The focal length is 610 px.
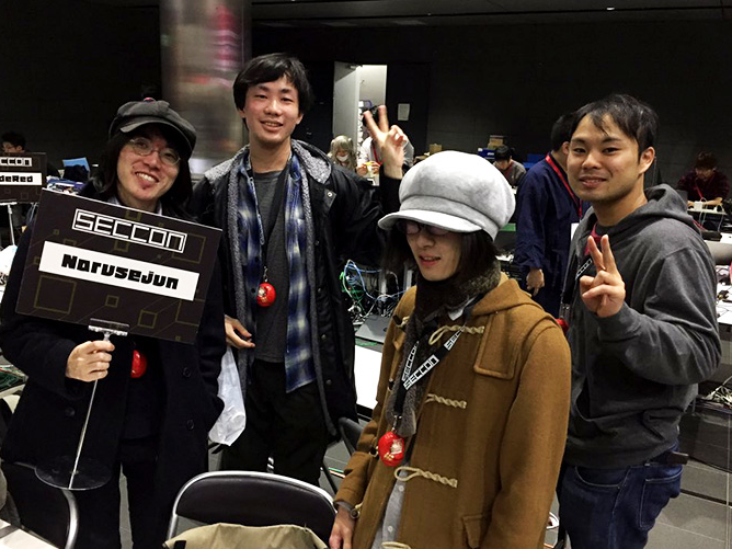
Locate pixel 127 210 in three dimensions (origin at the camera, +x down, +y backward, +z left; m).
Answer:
(-0.14, -1.36, 0.54)

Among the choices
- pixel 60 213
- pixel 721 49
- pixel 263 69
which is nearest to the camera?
pixel 60 213

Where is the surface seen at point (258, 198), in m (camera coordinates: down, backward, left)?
(-0.23, -1.82, 0.32)

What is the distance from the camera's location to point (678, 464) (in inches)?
58.4

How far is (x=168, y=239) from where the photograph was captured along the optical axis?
4.60ft

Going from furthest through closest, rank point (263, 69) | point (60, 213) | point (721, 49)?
point (721, 49) > point (263, 69) > point (60, 213)

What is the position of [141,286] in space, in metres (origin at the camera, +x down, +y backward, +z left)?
(0.03, -1.40, 0.52)

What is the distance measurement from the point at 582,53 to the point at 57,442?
10.8 meters

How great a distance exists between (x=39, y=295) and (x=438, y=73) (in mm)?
11294

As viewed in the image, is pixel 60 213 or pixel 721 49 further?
pixel 721 49

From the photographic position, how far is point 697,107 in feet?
32.1

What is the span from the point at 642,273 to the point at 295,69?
109 cm

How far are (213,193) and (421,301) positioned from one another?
888 mm

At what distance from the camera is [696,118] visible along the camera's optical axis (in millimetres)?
9836

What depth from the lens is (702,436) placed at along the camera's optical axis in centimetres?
377

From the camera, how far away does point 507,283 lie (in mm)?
1190

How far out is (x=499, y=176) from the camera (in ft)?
3.73

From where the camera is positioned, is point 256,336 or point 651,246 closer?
point 651,246

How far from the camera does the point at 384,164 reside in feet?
5.38

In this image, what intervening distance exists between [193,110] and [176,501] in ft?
15.8

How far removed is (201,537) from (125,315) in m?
0.54

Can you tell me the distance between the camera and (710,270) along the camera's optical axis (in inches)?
55.6
